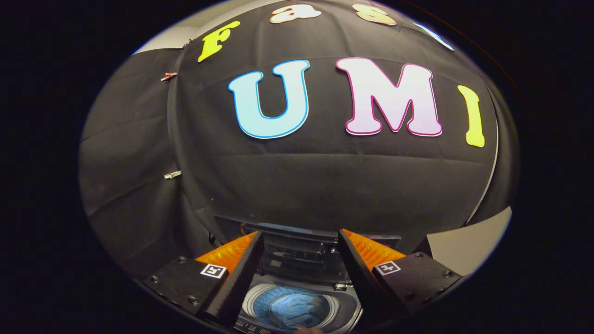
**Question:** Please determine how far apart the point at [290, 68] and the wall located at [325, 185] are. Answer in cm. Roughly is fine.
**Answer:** 48

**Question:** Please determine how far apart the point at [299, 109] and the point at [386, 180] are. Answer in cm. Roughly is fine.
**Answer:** 39

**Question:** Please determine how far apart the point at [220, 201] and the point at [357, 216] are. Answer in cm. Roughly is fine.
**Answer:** 64

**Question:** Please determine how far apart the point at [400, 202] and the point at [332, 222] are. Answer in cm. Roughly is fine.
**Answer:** 27

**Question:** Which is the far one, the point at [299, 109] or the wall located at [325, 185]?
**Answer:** wall located at [325, 185]

